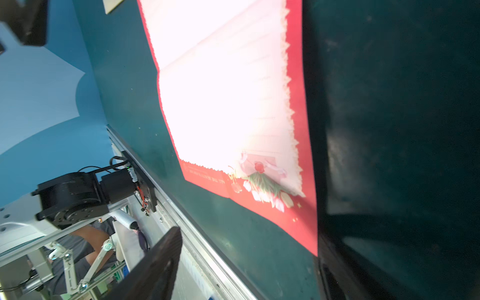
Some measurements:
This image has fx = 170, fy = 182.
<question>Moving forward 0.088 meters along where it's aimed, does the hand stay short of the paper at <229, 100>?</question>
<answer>nope</answer>
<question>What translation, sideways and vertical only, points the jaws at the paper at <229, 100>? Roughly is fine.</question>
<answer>left 0.01 meters and up 0.06 meters</answer>
